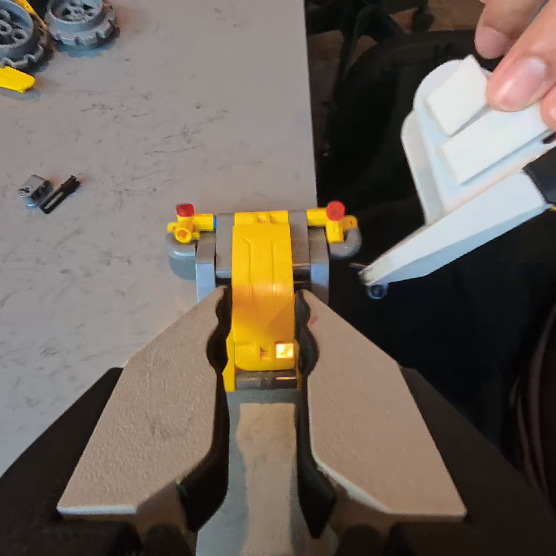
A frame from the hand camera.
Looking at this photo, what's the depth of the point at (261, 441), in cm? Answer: 14.7 cm
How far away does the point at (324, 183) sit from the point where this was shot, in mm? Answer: 904 mm
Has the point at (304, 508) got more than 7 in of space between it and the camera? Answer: no
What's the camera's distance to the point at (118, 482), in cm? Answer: 6.2 cm
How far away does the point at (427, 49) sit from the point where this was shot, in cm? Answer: 64.7 cm
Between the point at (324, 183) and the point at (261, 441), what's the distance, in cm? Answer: 81.1 cm
